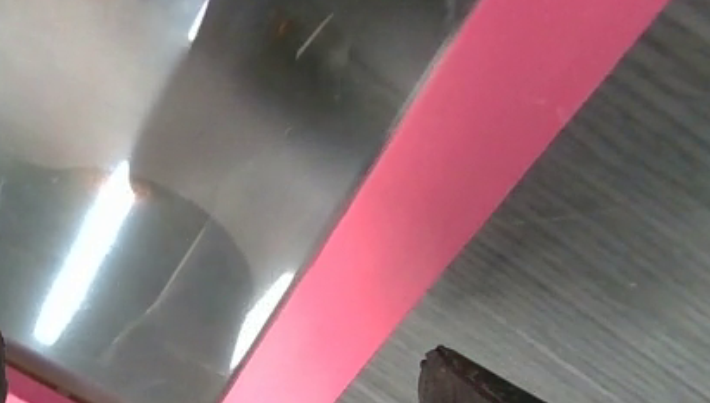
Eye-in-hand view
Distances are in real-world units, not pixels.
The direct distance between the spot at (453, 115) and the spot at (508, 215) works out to 3 cm.
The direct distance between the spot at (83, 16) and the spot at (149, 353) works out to 9 cm.
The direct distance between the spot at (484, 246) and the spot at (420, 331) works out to 3 cm.
